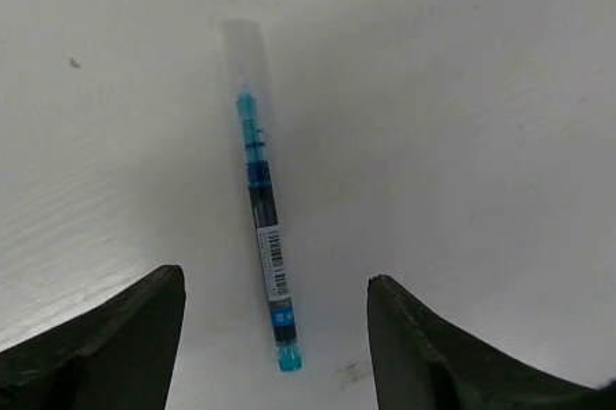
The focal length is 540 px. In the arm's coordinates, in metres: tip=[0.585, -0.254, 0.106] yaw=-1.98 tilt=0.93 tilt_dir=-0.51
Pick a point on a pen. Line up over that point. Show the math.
Pen: pixel (264, 231)
Spot straight below the gripper: (255, 267)
Offset right in the picture ~ 0.003 m
Offset up in the picture ~ 0.015 m
Picture right, in the arm's axes = (cos(yaw), sin(yaw)) = (cos(-1.98), sin(-1.98)) = (-0.398, -0.917)
Picture up, in the arm's axes = (-sin(yaw), cos(yaw)) = (0.917, -0.398)
Move = offset right * picture right + offset up * picture up = 0.003 * (-0.398, -0.917) + 0.015 * (0.917, -0.398) = (0.013, -0.009) m
New position = tip + move = (0.585, -0.254) + (0.013, -0.009) = (0.598, -0.263) m
Length of the move = sqrt(0.013**2 + (-0.009)**2) = 0.016 m
Already lined up (within 0.02 m)? 0.016 < 0.02, so yes
